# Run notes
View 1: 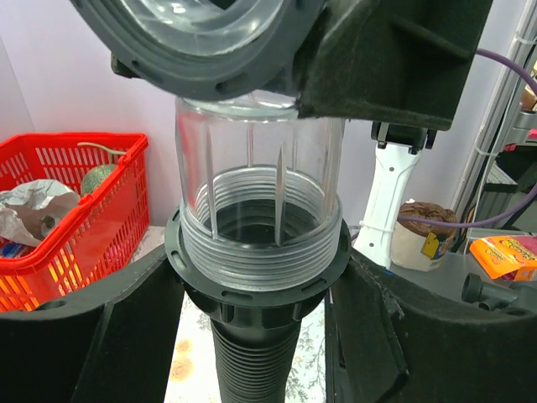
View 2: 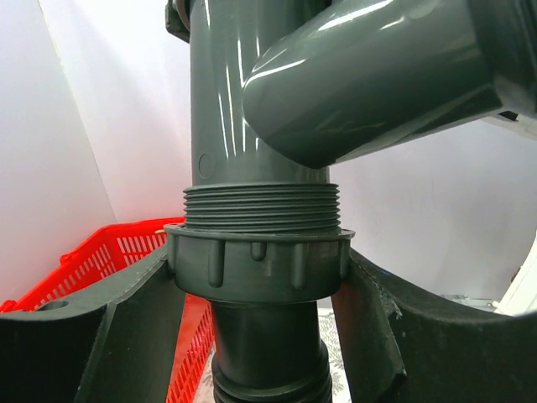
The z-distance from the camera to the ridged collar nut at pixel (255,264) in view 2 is 94 mm.
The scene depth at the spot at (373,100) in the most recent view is 82 mm.
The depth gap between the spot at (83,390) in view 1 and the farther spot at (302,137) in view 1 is 23 mm.
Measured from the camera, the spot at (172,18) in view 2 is 135 mm away.
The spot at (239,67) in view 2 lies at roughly 104 mm from the camera.
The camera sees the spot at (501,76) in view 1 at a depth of 605 mm.
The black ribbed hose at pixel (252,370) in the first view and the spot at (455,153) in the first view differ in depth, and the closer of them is the black ribbed hose at pixel (252,370) in the first view.
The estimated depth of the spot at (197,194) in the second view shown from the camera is 107 mm.
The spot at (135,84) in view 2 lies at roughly 692 mm from the camera.
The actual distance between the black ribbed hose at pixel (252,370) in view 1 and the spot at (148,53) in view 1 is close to 124 mm.
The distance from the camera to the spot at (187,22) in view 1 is 69 mm.
